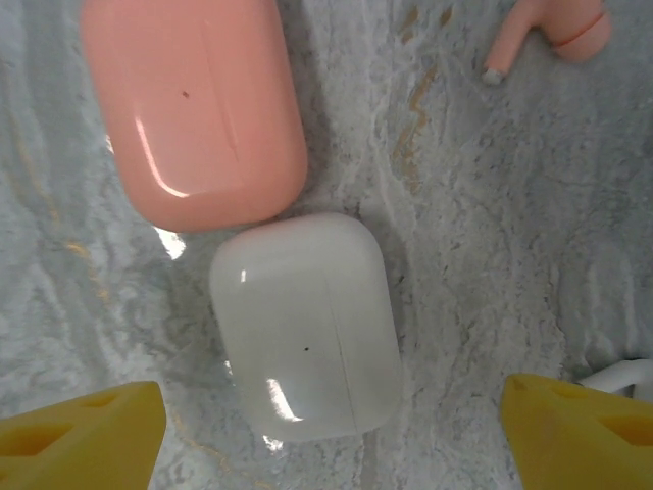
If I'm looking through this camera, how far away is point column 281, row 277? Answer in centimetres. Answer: Its depth is about 9.5 centimetres.
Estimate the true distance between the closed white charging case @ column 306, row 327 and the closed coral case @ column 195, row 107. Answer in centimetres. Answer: That's roughly 5.6 centimetres.
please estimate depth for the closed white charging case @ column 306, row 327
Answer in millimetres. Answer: Somewhere near 97 millimetres.
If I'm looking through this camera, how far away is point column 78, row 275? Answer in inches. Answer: Point column 78, row 275 sits about 4.4 inches away.
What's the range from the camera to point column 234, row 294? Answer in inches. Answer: Estimated at 3.8 inches.
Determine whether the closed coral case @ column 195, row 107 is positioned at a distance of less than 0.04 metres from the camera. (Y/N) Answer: N
